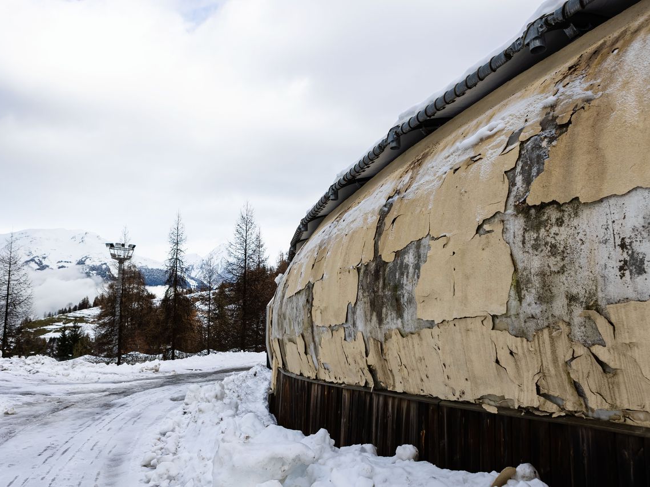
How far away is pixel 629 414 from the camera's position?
6.76ft

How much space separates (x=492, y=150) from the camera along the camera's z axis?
2.98 metres

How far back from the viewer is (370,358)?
410 centimetres

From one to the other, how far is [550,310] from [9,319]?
32612mm

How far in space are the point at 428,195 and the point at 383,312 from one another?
1.09 m

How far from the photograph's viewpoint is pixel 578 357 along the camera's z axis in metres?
2.20

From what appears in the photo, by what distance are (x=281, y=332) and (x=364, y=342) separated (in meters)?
3.74

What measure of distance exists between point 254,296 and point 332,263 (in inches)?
983

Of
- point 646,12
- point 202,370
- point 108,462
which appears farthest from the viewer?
point 202,370

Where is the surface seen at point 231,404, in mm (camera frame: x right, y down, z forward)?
(-1903, 3285, 8743)

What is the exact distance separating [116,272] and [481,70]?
106 ft

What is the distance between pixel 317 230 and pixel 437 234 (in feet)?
17.5

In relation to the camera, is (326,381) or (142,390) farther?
(142,390)

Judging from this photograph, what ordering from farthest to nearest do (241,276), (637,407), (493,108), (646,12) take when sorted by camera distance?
(241,276), (493,108), (646,12), (637,407)

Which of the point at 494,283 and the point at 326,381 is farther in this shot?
the point at 326,381

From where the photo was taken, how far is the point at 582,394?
224cm

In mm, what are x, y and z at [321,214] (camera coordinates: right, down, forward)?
(-76, -586, 8519)

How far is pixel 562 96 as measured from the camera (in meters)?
2.62

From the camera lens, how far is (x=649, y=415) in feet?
6.48

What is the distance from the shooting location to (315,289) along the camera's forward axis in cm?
560

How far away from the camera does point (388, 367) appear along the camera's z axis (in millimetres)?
3849

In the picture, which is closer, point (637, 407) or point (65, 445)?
point (637, 407)

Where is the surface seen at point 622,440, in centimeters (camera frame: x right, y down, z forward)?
(149, 99, 211)
